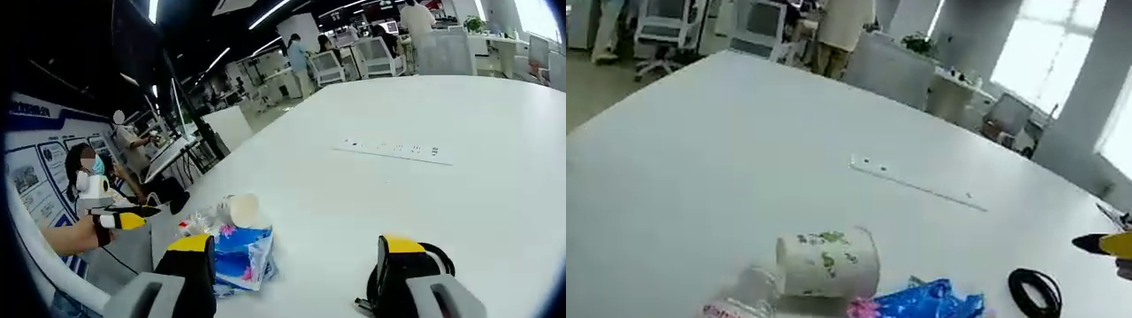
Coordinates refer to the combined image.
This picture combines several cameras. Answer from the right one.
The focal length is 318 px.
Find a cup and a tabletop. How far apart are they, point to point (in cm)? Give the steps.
Cup: pixel (828, 261), depth ~ 26.1 cm
Tabletop: pixel (719, 139), depth ~ 47.5 cm
Offset across the image ~ 22.8 cm
Depth offset = 47.5 - 26.1 = 21.4 cm
Total distance = sqrt(offset across the image**2 + depth offset**2) = sqrt(22.8**2 + 21.4**2) = 31.3 cm
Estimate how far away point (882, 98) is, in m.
1.049
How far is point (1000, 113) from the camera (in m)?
2.827
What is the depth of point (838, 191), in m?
0.462
